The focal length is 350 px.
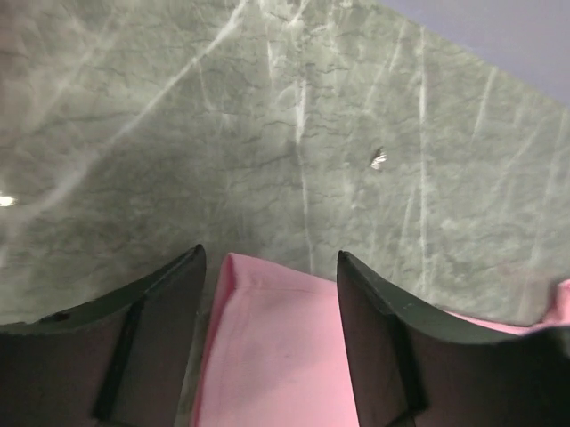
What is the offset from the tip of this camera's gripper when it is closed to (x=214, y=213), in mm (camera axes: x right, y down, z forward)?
(-25, -19, 7)

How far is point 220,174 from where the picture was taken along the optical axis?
156mm

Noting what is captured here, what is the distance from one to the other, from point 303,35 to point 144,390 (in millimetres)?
167

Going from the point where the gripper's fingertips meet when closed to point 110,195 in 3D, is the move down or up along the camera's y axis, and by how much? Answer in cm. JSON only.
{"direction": "up", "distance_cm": 2.6}

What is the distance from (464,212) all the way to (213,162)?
0.204 m

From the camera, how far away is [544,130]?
0.331 metres

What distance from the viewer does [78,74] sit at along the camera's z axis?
124 millimetres

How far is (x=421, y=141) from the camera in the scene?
0.761ft

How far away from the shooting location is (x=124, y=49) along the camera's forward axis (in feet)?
0.432

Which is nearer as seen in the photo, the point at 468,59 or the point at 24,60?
the point at 24,60

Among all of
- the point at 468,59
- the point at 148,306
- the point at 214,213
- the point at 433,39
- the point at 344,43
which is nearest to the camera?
the point at 148,306

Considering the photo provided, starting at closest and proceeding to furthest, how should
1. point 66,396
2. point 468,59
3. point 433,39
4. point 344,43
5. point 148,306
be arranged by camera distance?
point 66,396 → point 148,306 → point 344,43 → point 433,39 → point 468,59

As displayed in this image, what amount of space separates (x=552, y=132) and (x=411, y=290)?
24.6cm

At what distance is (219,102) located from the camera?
0.504 ft

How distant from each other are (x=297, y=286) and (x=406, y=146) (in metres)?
0.116

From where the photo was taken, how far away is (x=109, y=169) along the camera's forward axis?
0.132 m

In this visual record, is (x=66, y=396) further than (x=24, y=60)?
No

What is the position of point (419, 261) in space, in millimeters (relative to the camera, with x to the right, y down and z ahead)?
(94, 32, 241)

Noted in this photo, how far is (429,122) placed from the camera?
0.771 feet

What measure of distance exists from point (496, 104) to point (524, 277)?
6.67 inches

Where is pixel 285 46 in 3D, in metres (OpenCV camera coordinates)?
(0.001, -0.083, 0.170)

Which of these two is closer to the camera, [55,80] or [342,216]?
[55,80]

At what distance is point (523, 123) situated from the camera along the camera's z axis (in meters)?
0.307

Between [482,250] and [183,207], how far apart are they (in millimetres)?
249

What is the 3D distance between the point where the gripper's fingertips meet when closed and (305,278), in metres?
0.043

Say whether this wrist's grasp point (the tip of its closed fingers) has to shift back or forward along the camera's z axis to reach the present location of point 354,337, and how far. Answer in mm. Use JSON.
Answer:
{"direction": "back", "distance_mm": 36}

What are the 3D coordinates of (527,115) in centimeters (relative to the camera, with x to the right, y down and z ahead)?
(21.9, -9.1, 31.0)
